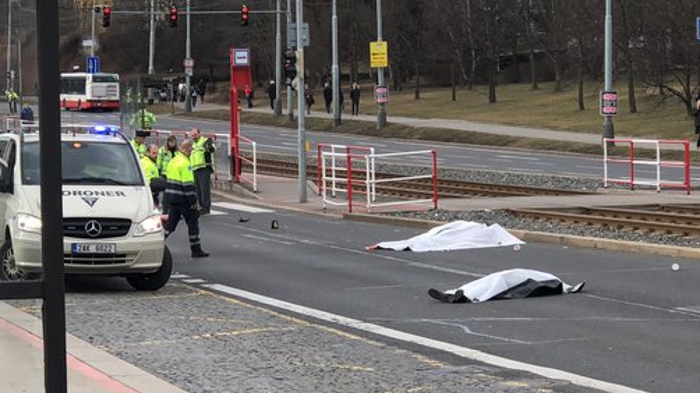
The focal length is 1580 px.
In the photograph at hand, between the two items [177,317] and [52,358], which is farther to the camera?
[177,317]

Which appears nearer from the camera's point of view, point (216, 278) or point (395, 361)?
point (395, 361)

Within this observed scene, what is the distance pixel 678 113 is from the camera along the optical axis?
222ft

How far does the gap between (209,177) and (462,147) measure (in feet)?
95.7

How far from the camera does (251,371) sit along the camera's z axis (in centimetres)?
1221

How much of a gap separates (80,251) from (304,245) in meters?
7.16

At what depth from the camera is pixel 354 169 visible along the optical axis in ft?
149

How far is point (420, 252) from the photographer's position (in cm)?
2277

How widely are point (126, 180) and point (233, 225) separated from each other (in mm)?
10419

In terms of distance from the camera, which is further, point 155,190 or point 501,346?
point 155,190

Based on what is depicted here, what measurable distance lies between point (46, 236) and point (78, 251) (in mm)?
13016

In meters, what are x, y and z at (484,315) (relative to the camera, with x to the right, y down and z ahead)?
(1.33, 1.18, 15.84)

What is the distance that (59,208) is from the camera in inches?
192

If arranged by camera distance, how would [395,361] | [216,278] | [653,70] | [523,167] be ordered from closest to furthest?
[395,361]
[216,278]
[523,167]
[653,70]

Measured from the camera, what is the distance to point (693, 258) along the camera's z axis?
69.6 feet

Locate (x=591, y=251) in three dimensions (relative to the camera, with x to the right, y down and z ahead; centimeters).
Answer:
(339, 77, 2255)

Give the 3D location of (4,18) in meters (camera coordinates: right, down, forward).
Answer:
(-1.17, -0.60, 5.30)

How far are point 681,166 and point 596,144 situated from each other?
482 inches

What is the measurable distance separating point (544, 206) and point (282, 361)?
17335 millimetres

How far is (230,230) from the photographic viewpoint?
27.8 m

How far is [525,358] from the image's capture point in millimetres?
13057

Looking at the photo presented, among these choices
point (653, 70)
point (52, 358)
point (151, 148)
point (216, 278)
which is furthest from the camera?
point (653, 70)

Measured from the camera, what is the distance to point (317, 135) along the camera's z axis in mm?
66357
